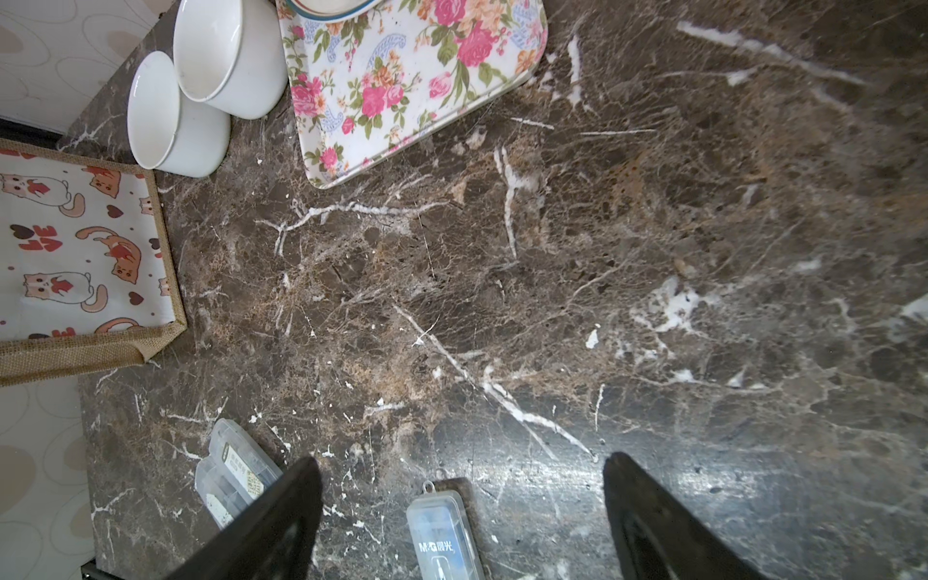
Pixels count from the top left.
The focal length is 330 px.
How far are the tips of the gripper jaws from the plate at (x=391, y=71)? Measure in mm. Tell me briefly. I estimate 268 millimeters.
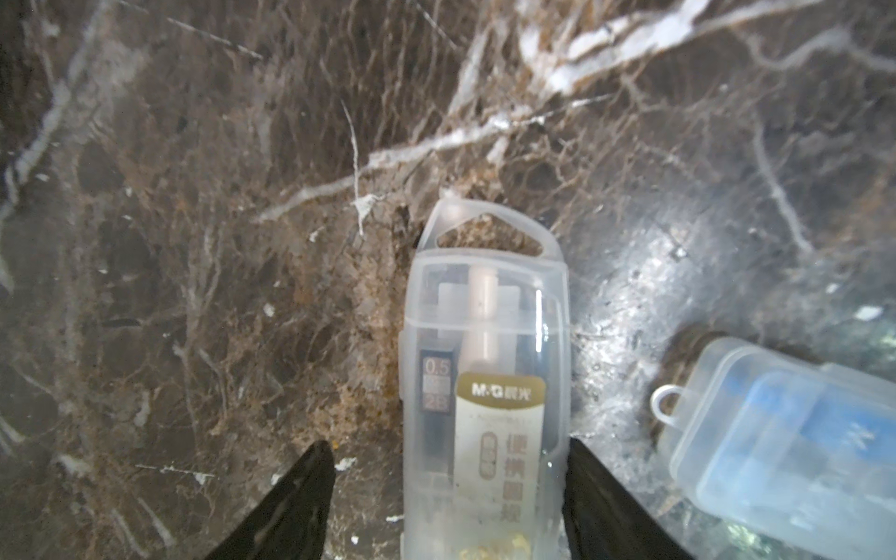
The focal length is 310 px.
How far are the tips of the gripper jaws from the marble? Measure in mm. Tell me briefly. I estimate 117 millimeters.
